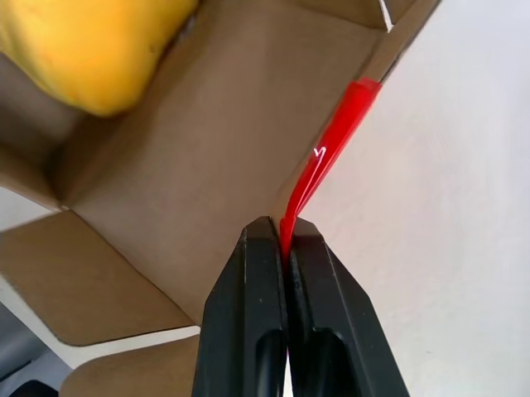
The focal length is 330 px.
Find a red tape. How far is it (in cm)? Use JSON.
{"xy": [328, 165], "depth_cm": 7.0}
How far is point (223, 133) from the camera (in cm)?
15.3
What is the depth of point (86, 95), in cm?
14.7
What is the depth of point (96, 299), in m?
0.113
